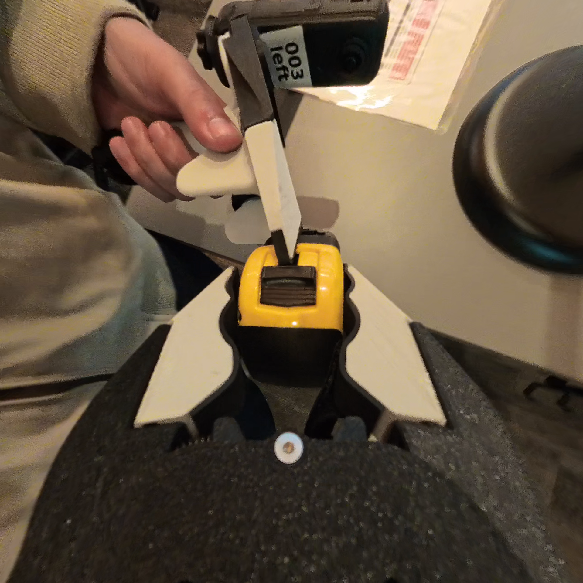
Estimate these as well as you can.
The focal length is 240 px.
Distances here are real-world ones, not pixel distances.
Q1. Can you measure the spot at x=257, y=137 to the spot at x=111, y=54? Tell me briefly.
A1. About 117 mm apart.

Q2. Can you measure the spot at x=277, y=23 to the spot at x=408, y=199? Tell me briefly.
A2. About 210 mm apart.

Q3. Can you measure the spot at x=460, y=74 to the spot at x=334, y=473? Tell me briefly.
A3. About 438 mm apart.

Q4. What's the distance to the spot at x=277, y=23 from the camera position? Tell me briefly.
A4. I'd estimate 156 mm.

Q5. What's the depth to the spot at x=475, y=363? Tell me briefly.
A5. The spot at x=475, y=363 sits about 1005 mm away.

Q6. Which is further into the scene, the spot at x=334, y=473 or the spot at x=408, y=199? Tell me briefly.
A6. That's the spot at x=408, y=199.

